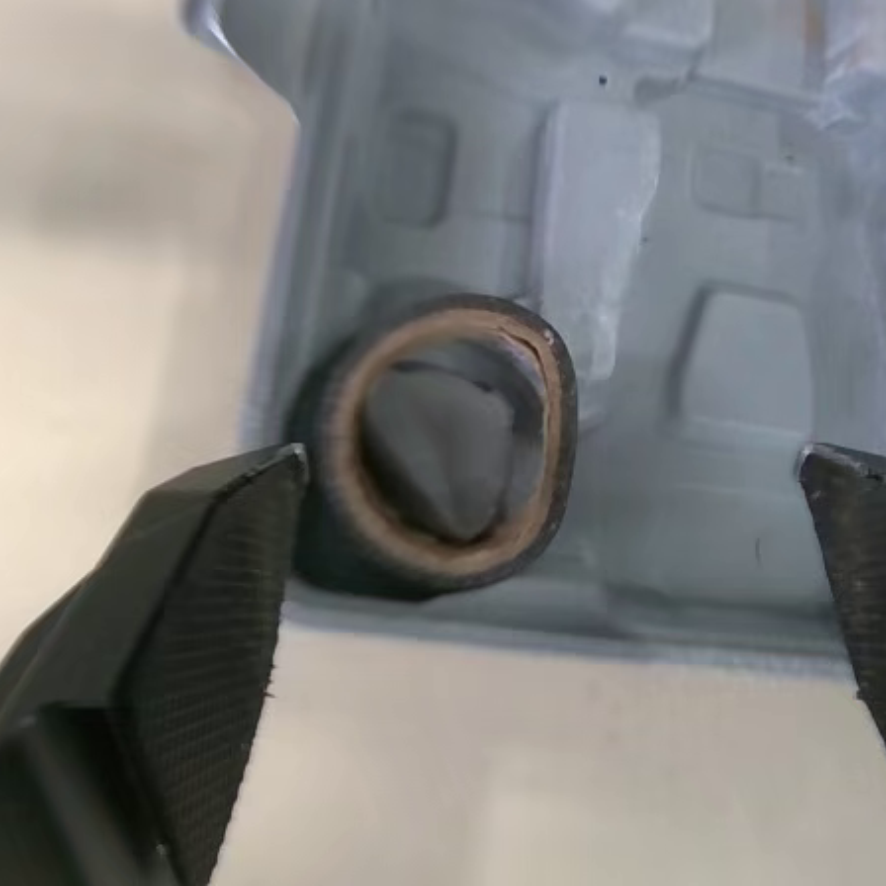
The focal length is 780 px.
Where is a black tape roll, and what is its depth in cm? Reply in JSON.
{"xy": [358, 548], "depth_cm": 11.4}
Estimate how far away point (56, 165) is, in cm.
13.0
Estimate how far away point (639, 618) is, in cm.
12.0
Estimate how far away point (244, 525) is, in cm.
8.1
